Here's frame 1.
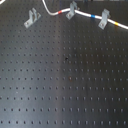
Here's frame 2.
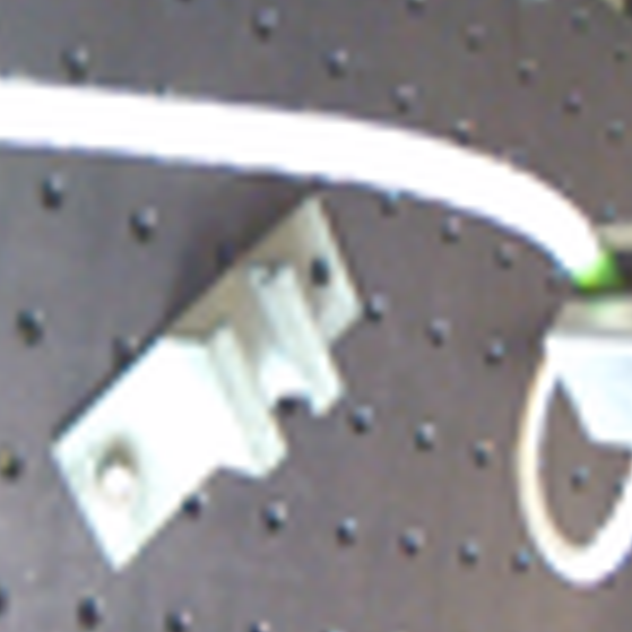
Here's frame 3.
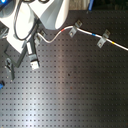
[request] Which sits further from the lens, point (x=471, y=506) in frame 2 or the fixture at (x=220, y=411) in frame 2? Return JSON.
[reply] {"result": "point (x=471, y=506) in frame 2"}
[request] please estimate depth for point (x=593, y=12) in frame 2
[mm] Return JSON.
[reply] {"result_mm": 321}
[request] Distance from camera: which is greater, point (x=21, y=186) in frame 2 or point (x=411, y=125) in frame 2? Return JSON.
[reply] {"result": "point (x=411, y=125) in frame 2"}
